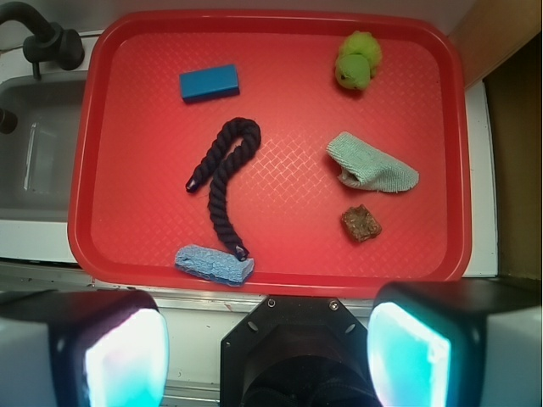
Question: Put a dot at the midpoint of the green plush toy at pixel 356,58 and the blue sponge at pixel 213,264: is the blue sponge at pixel 213,264 to the dot's right or left?
Answer: Left.

Question: Suppose the robot is aiming for the green plush toy at pixel 356,58 but is positioned above the bright blue block at pixel 209,82 by mistake. To fix this, should it move right or left?
Answer: Right.

